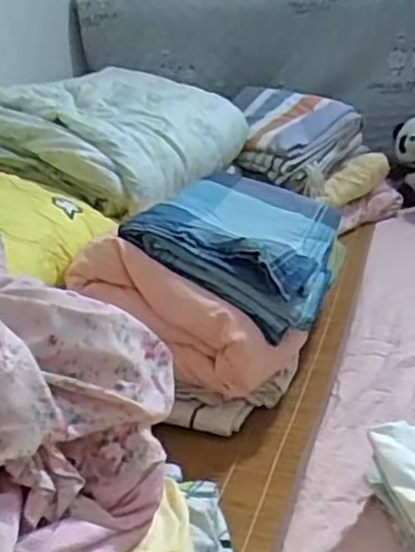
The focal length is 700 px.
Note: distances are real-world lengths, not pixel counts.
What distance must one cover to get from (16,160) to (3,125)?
0.113 m

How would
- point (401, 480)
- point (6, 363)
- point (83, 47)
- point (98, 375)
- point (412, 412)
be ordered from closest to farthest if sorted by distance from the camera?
point (6, 363) → point (98, 375) → point (401, 480) → point (412, 412) → point (83, 47)

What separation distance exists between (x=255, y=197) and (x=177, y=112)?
296 mm

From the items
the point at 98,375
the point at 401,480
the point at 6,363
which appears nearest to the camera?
the point at 6,363

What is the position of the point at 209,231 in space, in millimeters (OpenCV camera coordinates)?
(3, -65, 1008)

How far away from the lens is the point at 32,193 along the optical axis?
1.078 metres

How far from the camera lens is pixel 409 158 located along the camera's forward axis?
5.744ft

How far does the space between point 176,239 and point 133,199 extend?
0.263 metres

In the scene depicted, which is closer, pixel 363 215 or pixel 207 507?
pixel 207 507

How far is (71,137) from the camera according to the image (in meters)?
1.156

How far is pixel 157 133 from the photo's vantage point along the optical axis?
1280mm

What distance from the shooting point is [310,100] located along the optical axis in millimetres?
1602

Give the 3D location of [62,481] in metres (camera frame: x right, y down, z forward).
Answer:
(-0.116, 0.165, 0.572)

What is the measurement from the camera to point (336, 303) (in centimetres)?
122.4

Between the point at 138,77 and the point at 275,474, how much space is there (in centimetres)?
96.4

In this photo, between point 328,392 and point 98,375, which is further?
point 328,392

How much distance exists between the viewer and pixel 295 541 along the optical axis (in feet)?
2.512

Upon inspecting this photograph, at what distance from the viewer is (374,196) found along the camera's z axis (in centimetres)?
168.7

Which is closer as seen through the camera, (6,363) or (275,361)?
(6,363)

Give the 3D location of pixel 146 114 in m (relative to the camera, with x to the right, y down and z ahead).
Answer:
(-0.117, -0.311, 1.335)

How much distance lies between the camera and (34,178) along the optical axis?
1156mm

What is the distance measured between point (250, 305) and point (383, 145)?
95.8 cm

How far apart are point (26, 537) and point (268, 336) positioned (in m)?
0.481
